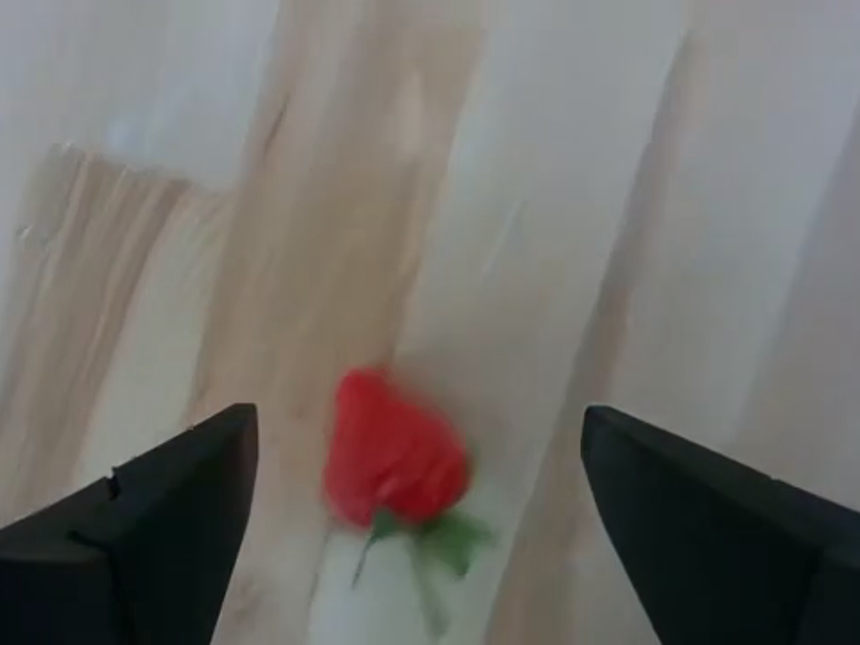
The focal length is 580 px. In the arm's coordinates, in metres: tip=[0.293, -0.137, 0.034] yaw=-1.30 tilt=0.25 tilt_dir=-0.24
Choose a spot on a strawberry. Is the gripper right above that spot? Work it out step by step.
Strawberry: at (395, 477)
Where the gripper would land: (405, 403)
Gap right in the picture ≈ -0.002 m
Gap up in the picture ≈ -0.015 m
Picture right, in the arm's axes = (cos(yaw), sin(yaw)) = (cos(-1.30), sin(-1.30)) = (0.267, -0.964)
Picture up, in the arm's axes = (-sin(yaw), cos(yaw)) = (0.964, 0.267)
Move = gap right × picture right + gap up × picture up = -0.002 × (0.267, -0.964) + (-0.015) × (0.964, 0.267) = (-0.015, -0.002) m
New position = tip + move = (0.293, -0.137) + (-0.015, -0.002) = (0.278, -0.139) m
Distance to move = √((-0.015)² + (-0.002)²) = 0.015 m
Lined up (within 0.02 m)? 0.015 < 0.02, so yes
